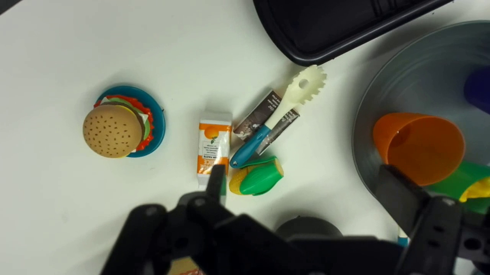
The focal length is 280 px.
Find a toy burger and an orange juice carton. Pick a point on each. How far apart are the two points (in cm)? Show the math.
Toy burger: pixel (124, 120), depth ≈ 31.9 cm
Orange juice carton: pixel (215, 125), depth ≈ 33.1 cm
Gap in the image plane ≈ 10.1 cm
Depth gap = 33.1 − 31.9 = 1.2 cm
Straight-line distance = √(gap in the image plane² + depth gap²) = √(10.1² + 1.2²) = 10.2 cm
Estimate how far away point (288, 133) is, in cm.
38.2
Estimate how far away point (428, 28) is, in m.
0.336
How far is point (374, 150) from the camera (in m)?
0.381
